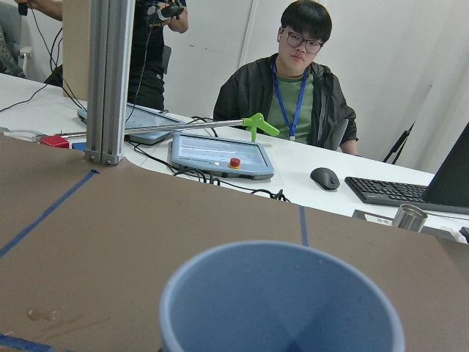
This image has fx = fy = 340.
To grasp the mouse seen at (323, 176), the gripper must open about 8.7 cm.
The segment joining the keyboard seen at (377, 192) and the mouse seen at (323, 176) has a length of 16.6 cm.
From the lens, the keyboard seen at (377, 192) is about 102.3 cm away.
